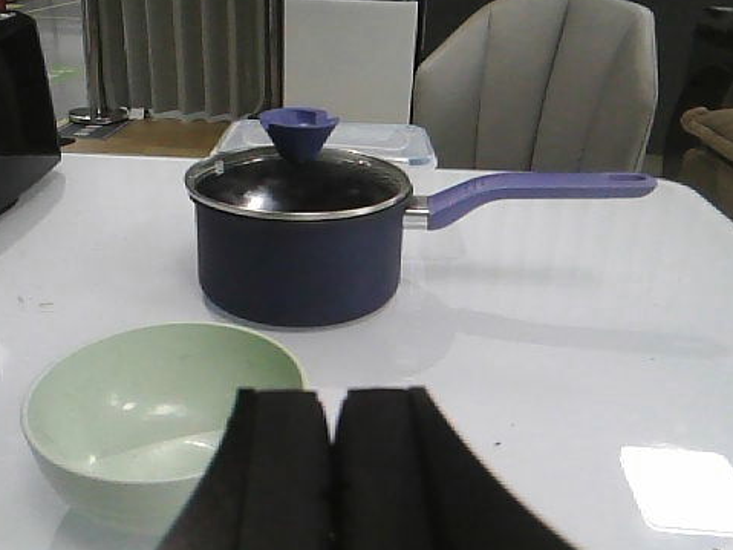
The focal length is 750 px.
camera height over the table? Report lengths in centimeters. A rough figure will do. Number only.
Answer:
27
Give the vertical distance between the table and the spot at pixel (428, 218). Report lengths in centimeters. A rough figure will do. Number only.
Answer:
6
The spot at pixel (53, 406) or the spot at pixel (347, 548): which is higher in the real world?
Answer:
spot at pixel (347, 548)
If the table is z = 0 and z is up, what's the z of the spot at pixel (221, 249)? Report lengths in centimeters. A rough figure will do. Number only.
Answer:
5
